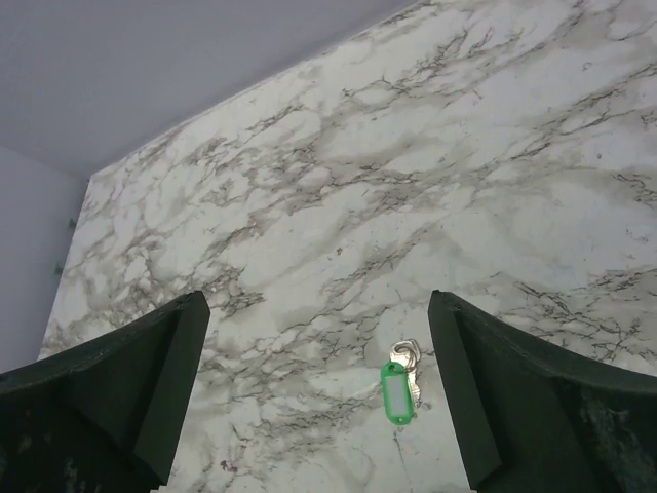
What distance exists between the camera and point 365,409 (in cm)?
33.7

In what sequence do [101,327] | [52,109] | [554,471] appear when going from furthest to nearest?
[52,109], [101,327], [554,471]

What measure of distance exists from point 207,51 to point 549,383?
61.0cm

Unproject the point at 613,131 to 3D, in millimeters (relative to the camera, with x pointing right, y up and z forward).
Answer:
(210, 88, 297)

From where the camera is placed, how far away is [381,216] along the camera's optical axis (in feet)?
1.28

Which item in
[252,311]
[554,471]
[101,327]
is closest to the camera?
[554,471]

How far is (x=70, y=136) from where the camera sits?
2.470 feet

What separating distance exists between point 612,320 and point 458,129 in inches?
8.07

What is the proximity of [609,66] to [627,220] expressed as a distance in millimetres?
132

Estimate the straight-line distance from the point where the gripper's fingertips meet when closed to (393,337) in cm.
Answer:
21.1

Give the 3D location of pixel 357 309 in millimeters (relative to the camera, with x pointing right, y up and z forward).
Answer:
(24, -56, 373)

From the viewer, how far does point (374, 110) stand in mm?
444

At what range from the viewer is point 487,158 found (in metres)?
0.35

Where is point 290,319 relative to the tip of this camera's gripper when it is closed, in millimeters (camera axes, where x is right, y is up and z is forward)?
(-37, -53, 265)

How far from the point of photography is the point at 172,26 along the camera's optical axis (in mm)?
517

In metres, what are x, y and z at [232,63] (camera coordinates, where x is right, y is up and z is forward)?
(-0.142, 0.267, 0.573)

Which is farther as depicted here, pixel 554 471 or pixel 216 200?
pixel 216 200

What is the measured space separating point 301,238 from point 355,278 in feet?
0.29

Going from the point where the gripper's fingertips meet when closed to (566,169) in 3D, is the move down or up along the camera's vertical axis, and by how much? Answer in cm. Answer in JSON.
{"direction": "up", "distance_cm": 8.1}

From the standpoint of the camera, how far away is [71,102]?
66.3 centimetres

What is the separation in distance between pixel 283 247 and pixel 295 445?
0.665ft

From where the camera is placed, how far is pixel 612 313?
0.858 ft

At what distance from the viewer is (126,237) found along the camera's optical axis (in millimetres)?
671

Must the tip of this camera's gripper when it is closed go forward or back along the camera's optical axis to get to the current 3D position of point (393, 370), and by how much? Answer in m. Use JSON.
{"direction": "forward", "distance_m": 0.182}

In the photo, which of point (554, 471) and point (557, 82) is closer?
point (554, 471)

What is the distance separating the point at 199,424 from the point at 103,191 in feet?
1.84

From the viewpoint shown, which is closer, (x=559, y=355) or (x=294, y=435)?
(x=559, y=355)
